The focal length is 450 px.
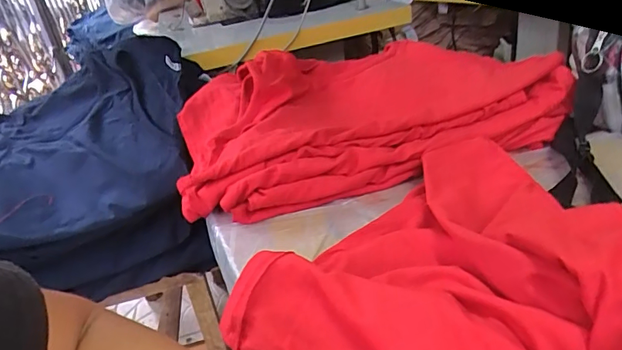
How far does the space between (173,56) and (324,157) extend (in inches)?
15.43

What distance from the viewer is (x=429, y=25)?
4.409 feet

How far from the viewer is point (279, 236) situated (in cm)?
47.3

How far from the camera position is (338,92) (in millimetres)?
723

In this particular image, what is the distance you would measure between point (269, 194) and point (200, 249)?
0.922 feet

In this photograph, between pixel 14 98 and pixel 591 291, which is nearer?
pixel 591 291

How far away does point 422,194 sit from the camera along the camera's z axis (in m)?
0.48

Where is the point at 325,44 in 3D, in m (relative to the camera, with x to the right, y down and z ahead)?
(0.029, -0.264, 0.914)

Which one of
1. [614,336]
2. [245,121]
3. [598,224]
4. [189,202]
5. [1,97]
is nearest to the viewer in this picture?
[614,336]

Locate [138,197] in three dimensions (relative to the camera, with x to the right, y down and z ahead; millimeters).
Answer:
(-250, 33, 652)

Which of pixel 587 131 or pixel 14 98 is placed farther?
pixel 14 98

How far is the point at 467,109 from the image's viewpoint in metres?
0.57

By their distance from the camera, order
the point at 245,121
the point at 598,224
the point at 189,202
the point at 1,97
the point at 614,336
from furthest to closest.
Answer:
1. the point at 1,97
2. the point at 245,121
3. the point at 189,202
4. the point at 598,224
5. the point at 614,336

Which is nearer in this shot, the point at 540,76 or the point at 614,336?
the point at 614,336

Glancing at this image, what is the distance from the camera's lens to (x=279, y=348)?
32.6 centimetres

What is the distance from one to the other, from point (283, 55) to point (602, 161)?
0.47m

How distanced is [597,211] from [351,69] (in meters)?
0.49

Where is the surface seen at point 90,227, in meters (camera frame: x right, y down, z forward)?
(-0.335, 0.080, 0.684)

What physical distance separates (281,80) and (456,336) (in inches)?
18.56

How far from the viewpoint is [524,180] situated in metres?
0.46

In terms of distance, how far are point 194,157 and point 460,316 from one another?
437mm

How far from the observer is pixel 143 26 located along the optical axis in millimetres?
1465

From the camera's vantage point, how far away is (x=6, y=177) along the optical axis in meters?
0.73
